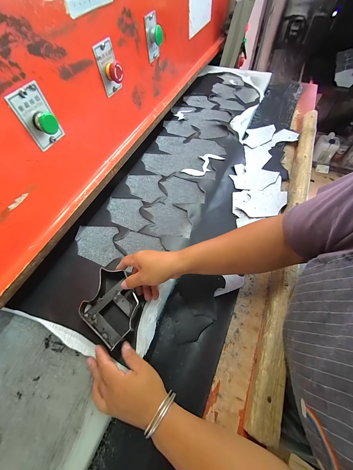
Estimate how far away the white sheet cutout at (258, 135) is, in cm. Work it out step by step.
Edges: (241, 140), (273, 134)
Physical span ≈ 11.8 cm
Span in the image = √((273 − 241)² + (140 − 134)²) = 33 px
Focal length ≈ 190 px
Depth = focal length × physical span ÷ span in the image = 190 × 11.8 ÷ 33 = 67.9 cm
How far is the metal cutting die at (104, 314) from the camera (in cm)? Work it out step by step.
Edges: (126, 272), (93, 331)
Physical span ≈ 13.3 cm
Span in the image = √((126 − 93)² + (331 − 272)²) = 68 px
Depth = focal length × physical span ÷ span in the image = 190 × 13.3 ÷ 68 = 37.2 cm
